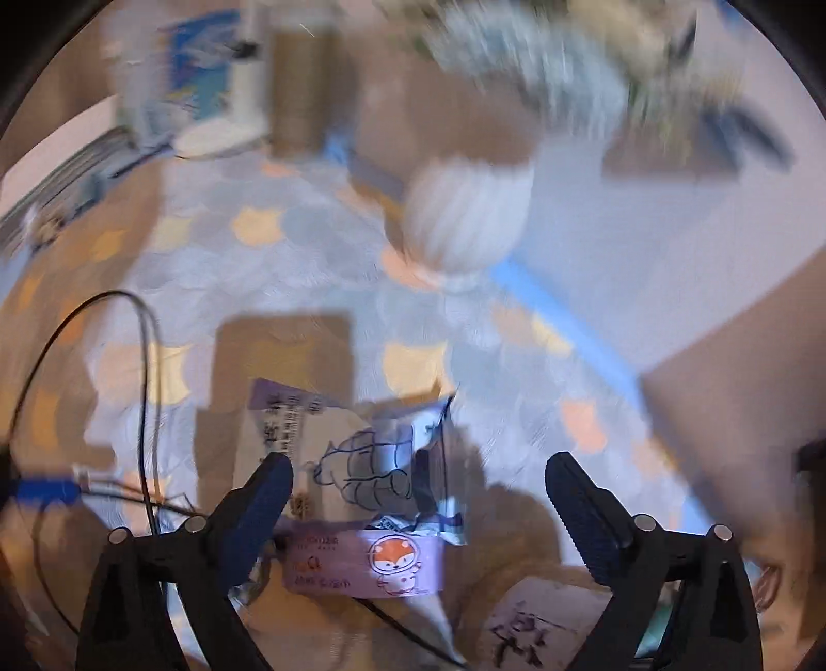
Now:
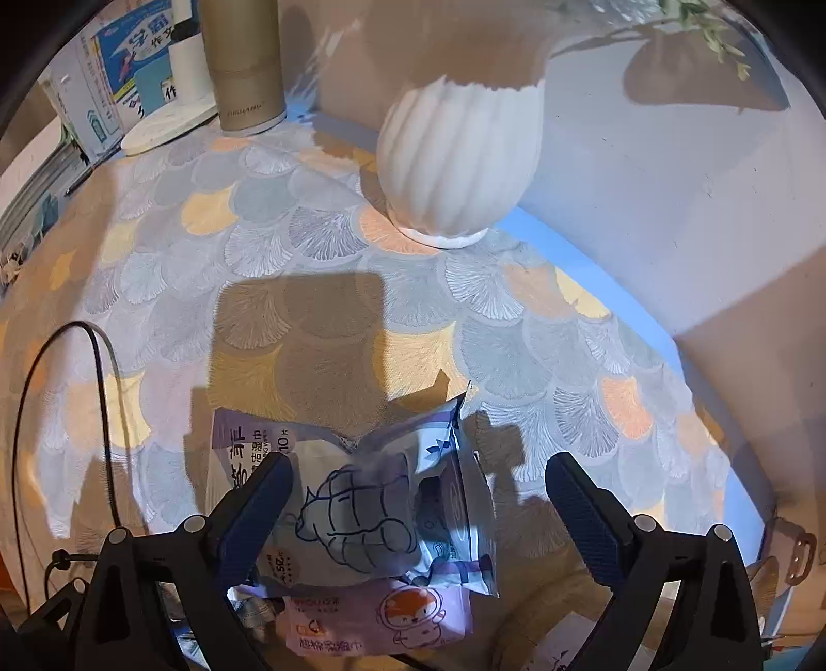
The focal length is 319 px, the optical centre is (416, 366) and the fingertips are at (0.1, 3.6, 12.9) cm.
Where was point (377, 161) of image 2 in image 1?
[402, 212]
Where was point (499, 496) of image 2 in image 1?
[472, 476]
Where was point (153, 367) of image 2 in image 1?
[197, 342]
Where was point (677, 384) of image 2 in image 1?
[632, 417]
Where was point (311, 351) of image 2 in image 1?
[337, 348]
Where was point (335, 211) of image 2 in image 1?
[364, 245]
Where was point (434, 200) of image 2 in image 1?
[443, 248]
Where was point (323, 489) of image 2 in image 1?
[345, 444]
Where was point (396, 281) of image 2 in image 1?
[407, 306]
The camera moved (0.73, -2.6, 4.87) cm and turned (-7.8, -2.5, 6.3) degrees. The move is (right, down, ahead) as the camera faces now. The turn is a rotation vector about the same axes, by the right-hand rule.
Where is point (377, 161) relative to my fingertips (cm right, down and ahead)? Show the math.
In image 1: (402, 212)
Lens distortion: too large to triangulate
Depth by eye ≈ 14.6 cm
Right of the camera ≈ -2.1 cm
Down from the camera ≈ -11.1 cm
From the fingertips = (right, down, depth) - fingertips = (-2.1, -11.1, 14.6) - (0.1, 3.6, 12.9) = (-2.2, -14.7, 1.7) cm
Would closing now pinch that exact spot? no
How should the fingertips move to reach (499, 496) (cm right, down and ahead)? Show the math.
In image 1: (472, 476)
Lens distortion: small
Without the rotation = (472, 476) rotated by (7.8, 2.5, -6.3) degrees = (493, 423)
Parallax in y = 423 - 496 = -73 px
Pixels from centre = 423 - 366 = 57 px
Depth = (focal length · move down - pixels from centre · move ahead) / parallax = (319 · (-2.6) - 57 · 4.87) / (-73) = (-829.4 - 277.59) / (-73) = -1106.99 / (-73) = 15.2 cm
Right of the camera ≈ 4.3 cm
Down from the camera ≈ 6.8 cm
From the fingertips = (right, down, depth) - fingertips = (4.3, 6.8, 15.2) - (0.1, 3.6, 12.9) = (4.2, 3.2, 2.3) cm
Would closing now pinch that exact spot? no
